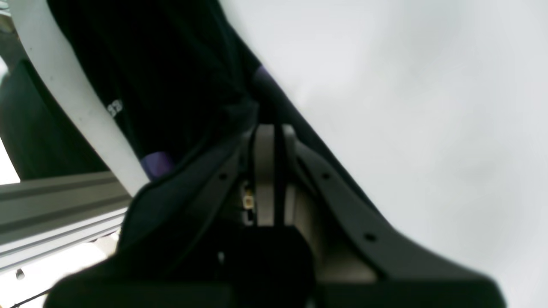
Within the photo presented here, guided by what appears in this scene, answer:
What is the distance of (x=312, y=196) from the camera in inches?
3.12

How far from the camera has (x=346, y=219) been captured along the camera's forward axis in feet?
0.210

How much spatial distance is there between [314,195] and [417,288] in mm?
42

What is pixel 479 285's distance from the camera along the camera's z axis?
40 mm

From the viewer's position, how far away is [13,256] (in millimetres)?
183

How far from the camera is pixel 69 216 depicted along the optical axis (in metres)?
0.217

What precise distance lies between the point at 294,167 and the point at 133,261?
59mm

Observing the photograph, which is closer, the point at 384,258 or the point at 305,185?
the point at 384,258

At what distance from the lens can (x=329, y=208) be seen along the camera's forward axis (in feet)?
0.226

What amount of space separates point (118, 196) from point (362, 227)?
0.297 metres

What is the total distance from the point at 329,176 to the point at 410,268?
40mm

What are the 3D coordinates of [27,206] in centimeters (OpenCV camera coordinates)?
(-20.9, 4.4, 19.4)

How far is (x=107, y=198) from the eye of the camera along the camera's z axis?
0.855ft

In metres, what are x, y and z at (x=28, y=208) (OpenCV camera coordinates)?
(-0.207, 0.046, 0.195)

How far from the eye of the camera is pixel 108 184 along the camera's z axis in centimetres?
27.5

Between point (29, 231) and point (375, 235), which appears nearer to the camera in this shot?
point (375, 235)
